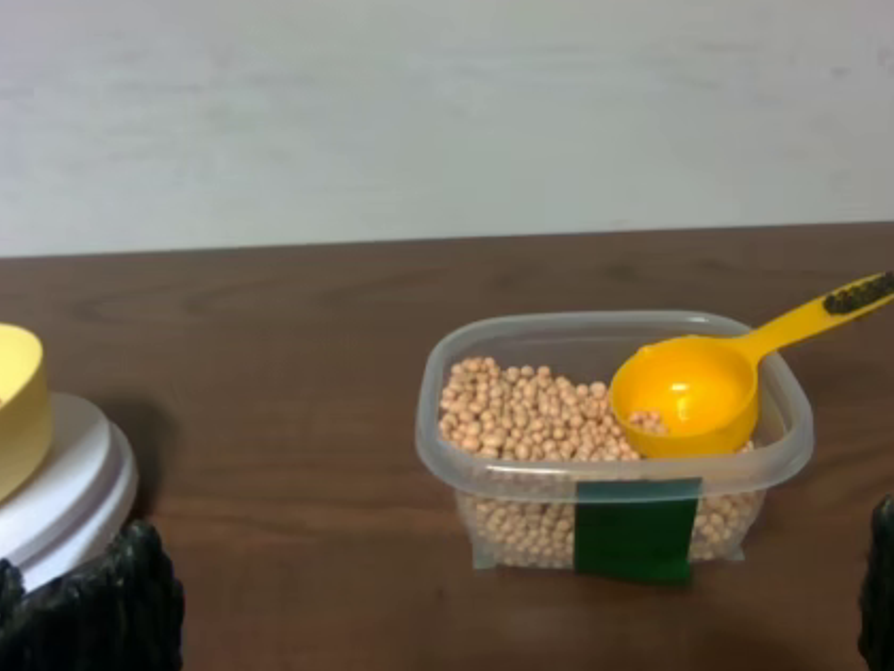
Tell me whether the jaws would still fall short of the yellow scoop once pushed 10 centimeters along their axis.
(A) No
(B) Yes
(B)
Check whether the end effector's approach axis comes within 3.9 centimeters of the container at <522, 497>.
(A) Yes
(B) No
(B)
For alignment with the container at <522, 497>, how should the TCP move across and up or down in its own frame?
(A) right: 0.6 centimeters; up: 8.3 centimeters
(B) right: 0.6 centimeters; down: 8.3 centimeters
(B)
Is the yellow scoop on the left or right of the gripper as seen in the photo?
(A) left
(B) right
(B)
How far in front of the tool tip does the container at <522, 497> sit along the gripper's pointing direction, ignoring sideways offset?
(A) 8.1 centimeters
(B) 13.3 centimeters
(B)
